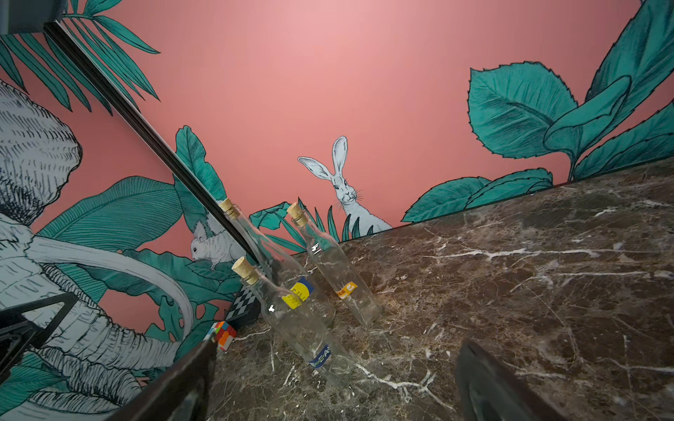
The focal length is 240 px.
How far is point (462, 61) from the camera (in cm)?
44.6
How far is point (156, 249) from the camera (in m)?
0.762
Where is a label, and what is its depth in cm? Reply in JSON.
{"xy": [349, 287], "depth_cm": 43.3}
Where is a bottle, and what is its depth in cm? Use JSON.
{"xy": [328, 258], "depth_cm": 40.7}
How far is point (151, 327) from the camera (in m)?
0.704
